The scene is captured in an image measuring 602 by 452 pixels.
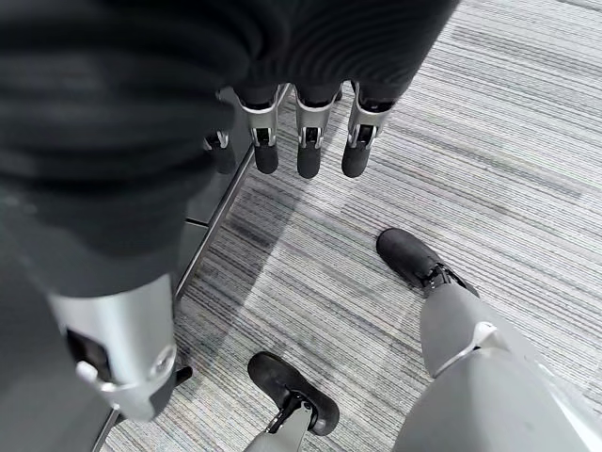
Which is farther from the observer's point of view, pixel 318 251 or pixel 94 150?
pixel 318 251

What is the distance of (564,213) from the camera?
0.487 metres

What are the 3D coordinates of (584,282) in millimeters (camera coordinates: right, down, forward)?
(472, 66, 466)

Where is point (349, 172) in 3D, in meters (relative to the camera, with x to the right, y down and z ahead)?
(0.037, -0.039, 0.172)

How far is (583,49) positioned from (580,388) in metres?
0.571

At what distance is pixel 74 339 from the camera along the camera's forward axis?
0.235ft

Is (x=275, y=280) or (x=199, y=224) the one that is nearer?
(x=199, y=224)

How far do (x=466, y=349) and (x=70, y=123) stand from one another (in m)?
0.278

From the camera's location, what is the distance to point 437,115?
560 mm

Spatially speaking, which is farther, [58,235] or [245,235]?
[245,235]

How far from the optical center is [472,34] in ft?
1.852

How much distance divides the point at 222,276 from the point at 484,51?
2.191 feet

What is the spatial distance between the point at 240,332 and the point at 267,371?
9.7 centimetres

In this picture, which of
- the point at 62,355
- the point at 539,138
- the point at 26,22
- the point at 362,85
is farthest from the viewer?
the point at 539,138

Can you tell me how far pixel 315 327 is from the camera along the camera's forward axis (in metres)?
0.565

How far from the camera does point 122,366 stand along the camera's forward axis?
7.7cm

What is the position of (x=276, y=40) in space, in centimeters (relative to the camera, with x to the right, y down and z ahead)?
(-0.2, -4.1, 6.0)

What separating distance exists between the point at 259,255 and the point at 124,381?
1.756 ft

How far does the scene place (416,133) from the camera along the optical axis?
1.856ft

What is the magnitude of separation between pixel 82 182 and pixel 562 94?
73.0cm

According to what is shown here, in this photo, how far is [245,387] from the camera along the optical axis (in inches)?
22.96

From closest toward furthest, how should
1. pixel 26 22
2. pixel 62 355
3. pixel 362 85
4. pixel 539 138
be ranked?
pixel 26 22, pixel 362 85, pixel 62 355, pixel 539 138

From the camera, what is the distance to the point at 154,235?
2.71 inches
